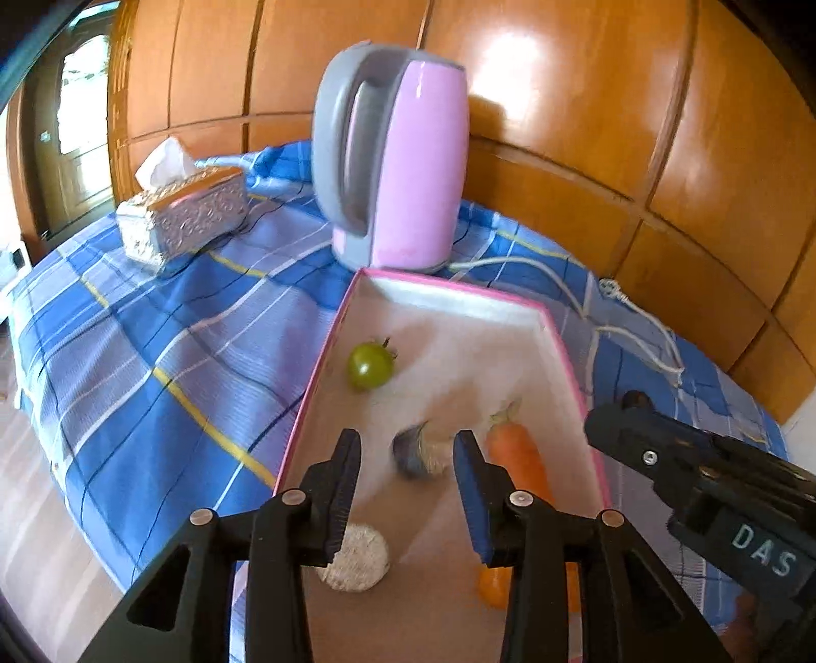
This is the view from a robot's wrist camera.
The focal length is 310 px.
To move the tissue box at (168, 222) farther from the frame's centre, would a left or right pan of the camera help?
right
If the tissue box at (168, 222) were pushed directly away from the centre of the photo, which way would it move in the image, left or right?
left
